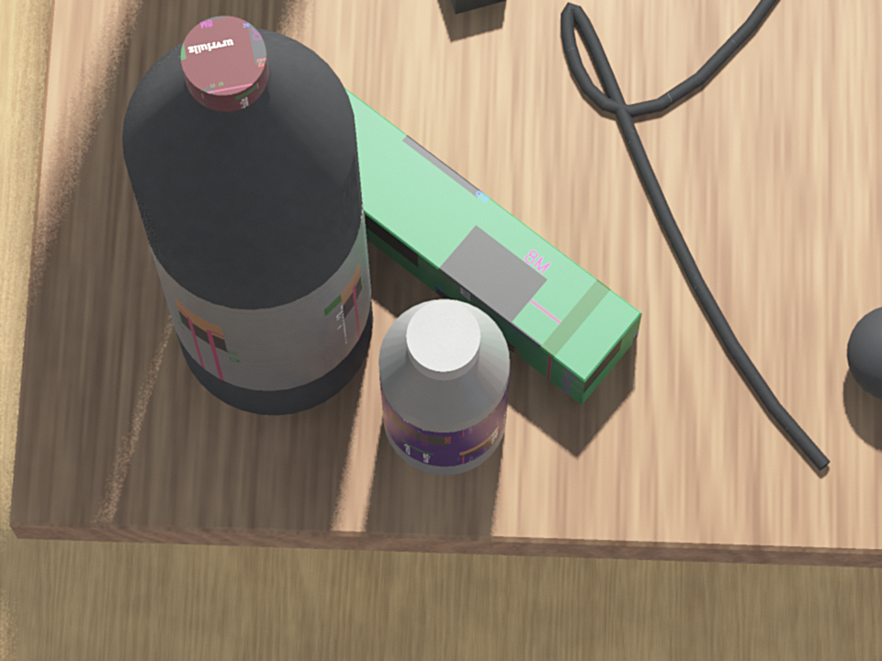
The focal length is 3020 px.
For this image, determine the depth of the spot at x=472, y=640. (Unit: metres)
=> 2.22
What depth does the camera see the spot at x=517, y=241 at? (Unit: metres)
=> 1.33
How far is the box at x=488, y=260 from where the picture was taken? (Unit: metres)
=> 1.32
